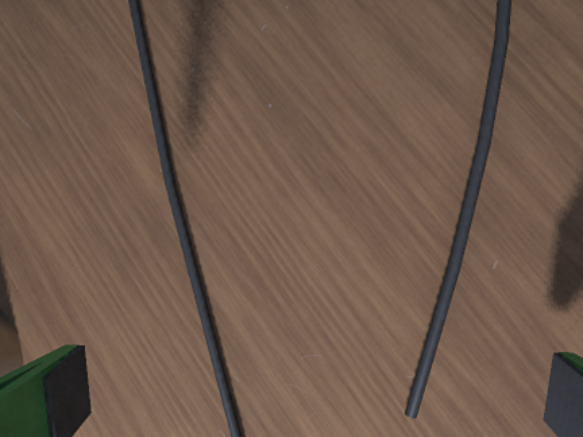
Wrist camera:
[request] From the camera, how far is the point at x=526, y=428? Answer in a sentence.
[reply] It's roughly 5.0 inches from the lens.
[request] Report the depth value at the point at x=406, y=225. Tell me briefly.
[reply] Roughly 5.6 inches.
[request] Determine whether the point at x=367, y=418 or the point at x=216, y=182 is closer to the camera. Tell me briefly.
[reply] The point at x=367, y=418.
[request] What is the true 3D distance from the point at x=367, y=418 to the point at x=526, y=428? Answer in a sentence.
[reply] The distance is about 1.8 inches.
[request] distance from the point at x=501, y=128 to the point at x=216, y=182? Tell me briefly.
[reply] About 3.7 inches.
